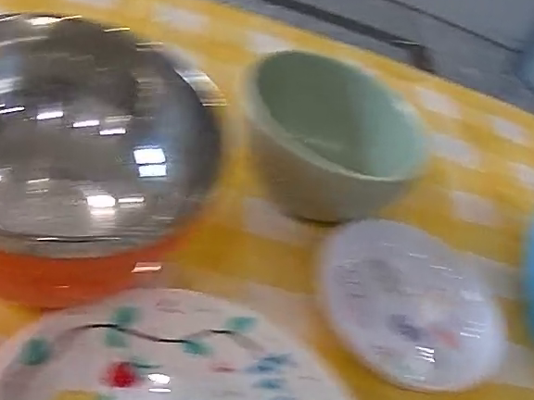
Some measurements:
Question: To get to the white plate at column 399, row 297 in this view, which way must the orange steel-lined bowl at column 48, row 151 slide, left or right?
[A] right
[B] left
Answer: A

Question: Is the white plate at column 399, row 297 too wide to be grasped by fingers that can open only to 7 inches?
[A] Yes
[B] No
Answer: B

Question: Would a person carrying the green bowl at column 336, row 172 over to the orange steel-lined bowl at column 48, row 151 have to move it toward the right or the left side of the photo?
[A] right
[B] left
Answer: B

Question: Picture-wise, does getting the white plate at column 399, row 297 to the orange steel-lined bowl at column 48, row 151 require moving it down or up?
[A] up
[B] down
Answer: A

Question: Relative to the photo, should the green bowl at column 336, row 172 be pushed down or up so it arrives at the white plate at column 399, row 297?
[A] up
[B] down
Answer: B

